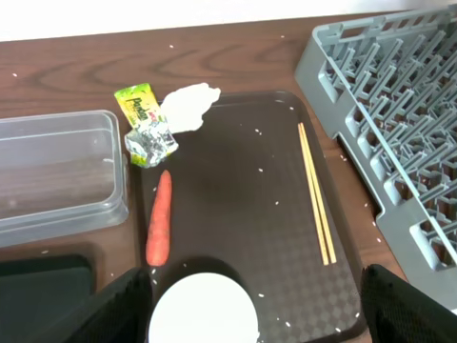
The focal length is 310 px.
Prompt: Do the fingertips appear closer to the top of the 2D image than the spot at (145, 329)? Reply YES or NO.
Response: YES

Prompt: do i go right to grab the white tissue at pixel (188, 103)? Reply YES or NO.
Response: NO

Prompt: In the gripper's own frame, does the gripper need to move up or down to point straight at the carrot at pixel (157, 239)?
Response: Down

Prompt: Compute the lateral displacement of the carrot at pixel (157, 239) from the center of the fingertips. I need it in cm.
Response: Left 12.7 cm

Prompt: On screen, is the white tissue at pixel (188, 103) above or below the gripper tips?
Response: Above

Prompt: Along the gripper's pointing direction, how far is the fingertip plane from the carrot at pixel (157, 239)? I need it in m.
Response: About 0.247 m

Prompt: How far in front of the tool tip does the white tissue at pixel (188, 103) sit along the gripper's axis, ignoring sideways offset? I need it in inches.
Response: About 16.8 in

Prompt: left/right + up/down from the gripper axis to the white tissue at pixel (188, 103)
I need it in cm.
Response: Left 11.1 cm / down 4.9 cm

